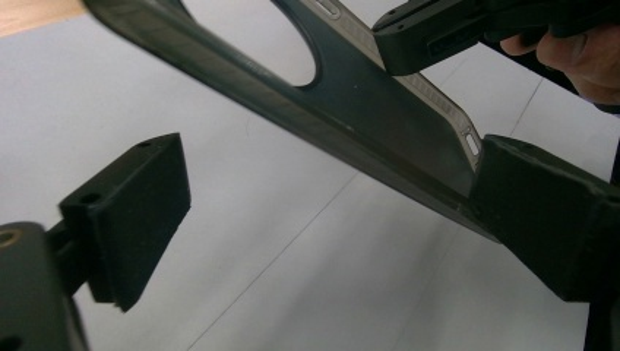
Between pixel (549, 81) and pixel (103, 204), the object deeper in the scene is pixel (549, 81).
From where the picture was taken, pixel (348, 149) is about 0.09m away.
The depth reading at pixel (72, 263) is 0.06m.
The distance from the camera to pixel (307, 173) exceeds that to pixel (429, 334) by 0.05m.
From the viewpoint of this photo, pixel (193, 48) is 0.06m away.
